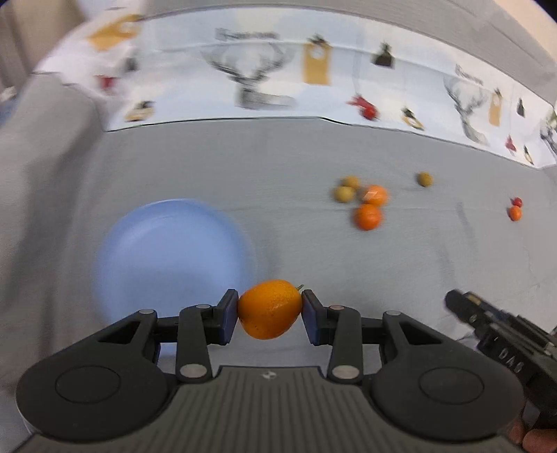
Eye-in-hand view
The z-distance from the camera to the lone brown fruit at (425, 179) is 40.3 centimetres.
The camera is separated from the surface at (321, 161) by 40.4 centimetres.
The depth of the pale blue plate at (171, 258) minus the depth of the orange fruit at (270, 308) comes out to 17.2 centimetres.
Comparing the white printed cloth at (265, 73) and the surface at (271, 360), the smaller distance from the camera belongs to the surface at (271, 360).
